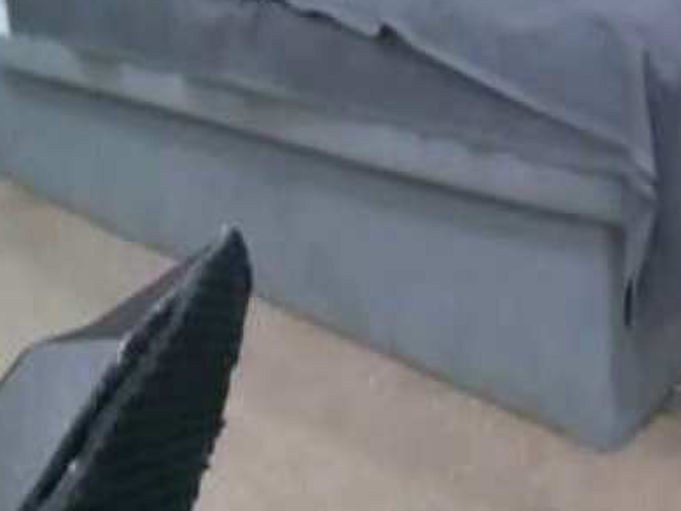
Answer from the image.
Question: What's the camera depth reading for the surface at (x=382, y=279)? Tell me briefly.
Answer: The depth at the surface at (x=382, y=279) is 0.905 m.

Question: Depth reading at the surface at (x=615, y=146)? Tell me briefly.
Answer: The depth at the surface at (x=615, y=146) is 0.602 m.

Question: Would you say the surface at (x=587, y=459) or the surface at (x=188, y=30) is farther from the camera? Answer in a sentence.
Answer: Ranking the surface at (x=587, y=459) and the surface at (x=188, y=30) by depth, the farther comes out as the surface at (x=188, y=30).

Question: For this image, determine the depth of the surface at (x=573, y=230). Answer in a sentence.
Answer: Looking through the camera, the surface at (x=573, y=230) is about 0.676 m away.

Question: Give me the range from the camera to the surface at (x=28, y=46). Answer in a sentence.
Answer: From the viewpoint of this photo, the surface at (x=28, y=46) is 1.347 m away.

Question: Distance from camera to the surface at (x=590, y=137): does it exceed 0.32 m? Yes or no?
Answer: Yes

Question: Not the pixel distance, the real one: how far is the surface at (x=382, y=279) from the surface at (x=573, y=230)? Answer in a sentence.
Answer: The Euclidean distance from the surface at (x=382, y=279) to the surface at (x=573, y=230) measures 0.270 m.

